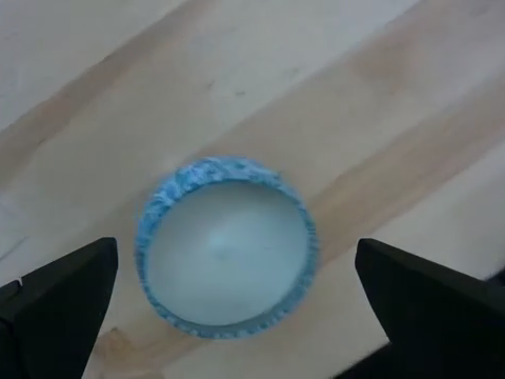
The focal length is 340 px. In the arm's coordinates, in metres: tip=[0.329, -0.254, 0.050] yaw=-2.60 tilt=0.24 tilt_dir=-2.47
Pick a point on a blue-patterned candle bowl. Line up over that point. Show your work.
Blue-patterned candle bowl: at (226, 253)
Going straight down, the gripper lands at: (239, 251)
Error right in the image: about -0.004 m
Error up in the image: about -0.001 m
Image right, in the arm's axes = (cos(yaw), sin(yaw)) = (cos(-2.60), sin(-2.60)) = (-0.857, -0.516)
Image up, in the arm's axes = (-sin(yaw), cos(yaw)) = (0.516, -0.857)
Move = error right * image right + error up * image up = -0.004 * (-0.857, -0.516) + (-0.001) * (0.516, -0.857) = (0.003, 0.003) m
Target = tip + move = (0.329, -0.254) + (0.003, 0.003) = (0.332, -0.251) m
Distance to move = sqrt(0.003^2 + 0.003^2) = 0.004 m
Lined up before the move (within 0.02 m)? 0.004 < 0.02, so yes
